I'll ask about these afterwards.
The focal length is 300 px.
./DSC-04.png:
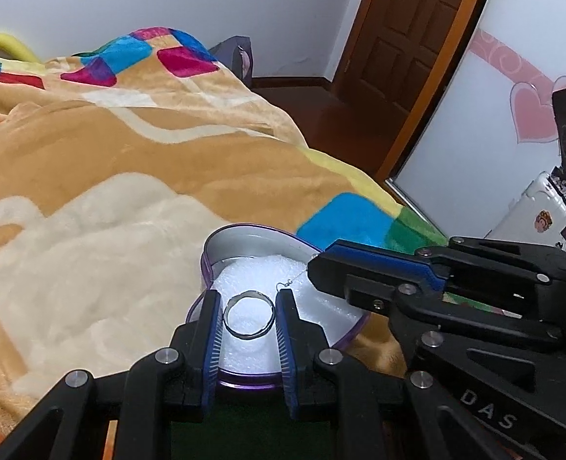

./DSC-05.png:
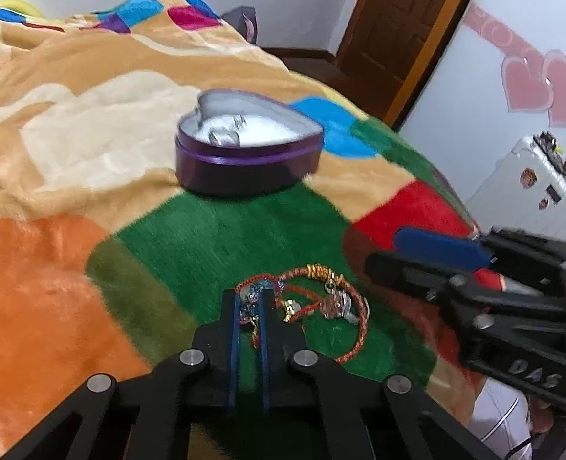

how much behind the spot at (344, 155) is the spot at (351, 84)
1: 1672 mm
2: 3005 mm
1

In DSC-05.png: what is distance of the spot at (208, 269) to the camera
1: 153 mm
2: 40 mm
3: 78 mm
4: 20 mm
1

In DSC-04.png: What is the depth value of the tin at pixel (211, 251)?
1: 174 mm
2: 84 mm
1

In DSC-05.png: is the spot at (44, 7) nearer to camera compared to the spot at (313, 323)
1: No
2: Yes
1

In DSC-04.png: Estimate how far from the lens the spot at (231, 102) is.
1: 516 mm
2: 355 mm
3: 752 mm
1

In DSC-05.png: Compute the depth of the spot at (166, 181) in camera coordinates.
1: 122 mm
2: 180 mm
2

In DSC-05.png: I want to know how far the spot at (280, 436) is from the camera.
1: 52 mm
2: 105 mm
2

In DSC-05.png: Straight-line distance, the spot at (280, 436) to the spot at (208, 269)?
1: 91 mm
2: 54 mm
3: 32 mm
1

